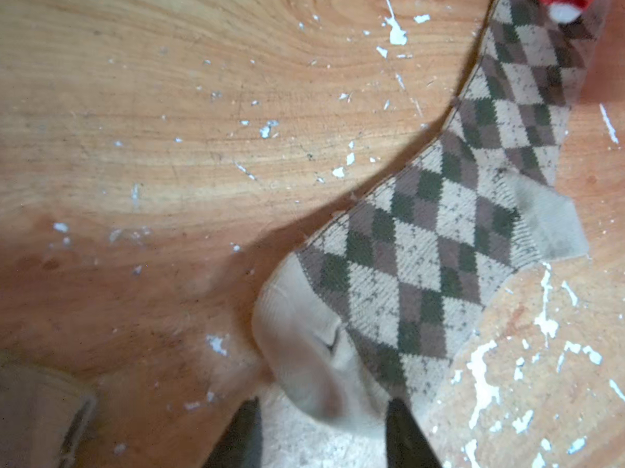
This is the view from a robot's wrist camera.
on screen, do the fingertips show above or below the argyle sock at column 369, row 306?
below

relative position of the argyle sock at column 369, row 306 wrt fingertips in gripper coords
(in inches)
right by 0.8in, then up by 0.1in, then forward by 1.6in

